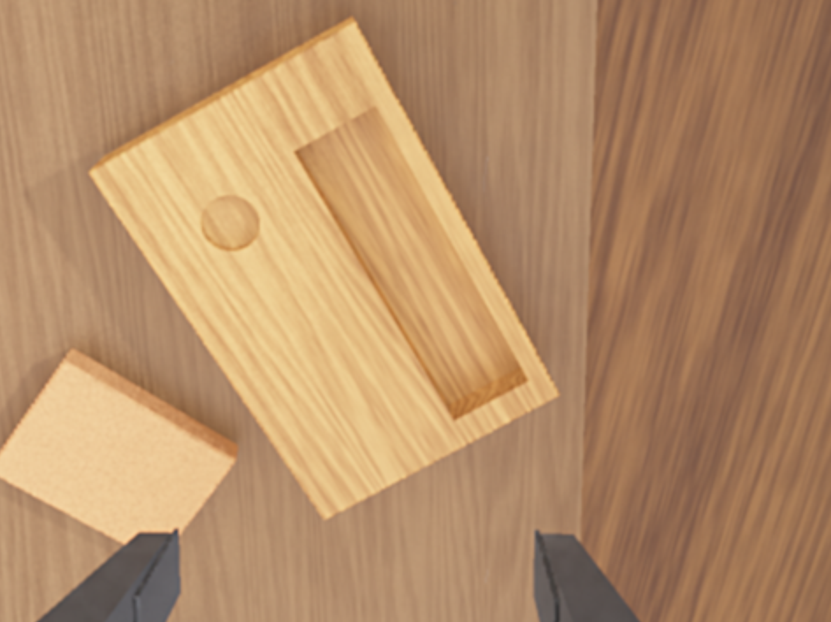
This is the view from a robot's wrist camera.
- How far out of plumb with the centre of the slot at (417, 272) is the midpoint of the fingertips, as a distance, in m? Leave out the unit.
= 0.024
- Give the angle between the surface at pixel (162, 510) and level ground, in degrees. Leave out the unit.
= 0
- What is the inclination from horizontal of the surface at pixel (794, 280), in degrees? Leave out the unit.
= 0
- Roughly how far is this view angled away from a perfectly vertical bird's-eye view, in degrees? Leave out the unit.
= 22
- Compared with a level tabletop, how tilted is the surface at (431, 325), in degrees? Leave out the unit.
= 0
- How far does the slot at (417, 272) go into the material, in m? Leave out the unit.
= 0.012
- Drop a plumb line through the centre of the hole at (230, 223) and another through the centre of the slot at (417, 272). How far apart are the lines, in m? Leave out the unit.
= 0.057
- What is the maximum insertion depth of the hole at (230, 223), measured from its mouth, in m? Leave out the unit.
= 0.004
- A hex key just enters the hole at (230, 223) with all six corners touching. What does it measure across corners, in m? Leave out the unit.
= 0.017
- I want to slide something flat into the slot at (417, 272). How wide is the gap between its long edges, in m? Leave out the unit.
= 0.027
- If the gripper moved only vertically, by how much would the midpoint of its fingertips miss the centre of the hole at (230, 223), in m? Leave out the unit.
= 0.037
